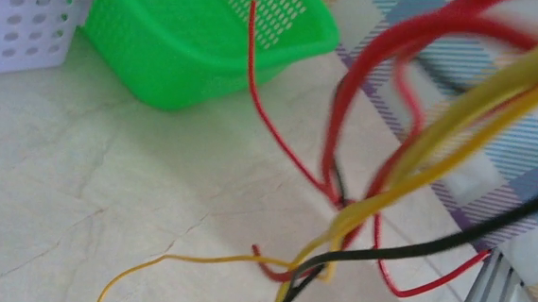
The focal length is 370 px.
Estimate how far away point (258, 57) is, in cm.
29.0
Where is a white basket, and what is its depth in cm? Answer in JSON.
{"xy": [41, 9], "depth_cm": 22.8}
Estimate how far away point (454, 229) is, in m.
0.578
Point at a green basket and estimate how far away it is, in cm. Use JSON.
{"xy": [171, 35], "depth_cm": 24.3}
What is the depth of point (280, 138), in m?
0.413
